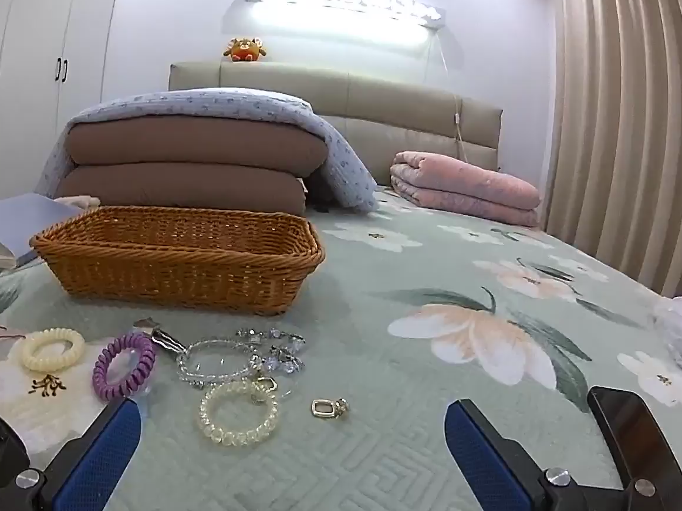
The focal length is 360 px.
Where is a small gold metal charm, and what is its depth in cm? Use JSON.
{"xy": [327, 410], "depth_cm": 21.8}
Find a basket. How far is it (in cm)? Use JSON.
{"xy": [171, 257], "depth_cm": 27.5}
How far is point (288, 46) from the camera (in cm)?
168.4
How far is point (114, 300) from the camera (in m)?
0.322
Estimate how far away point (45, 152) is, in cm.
134.5
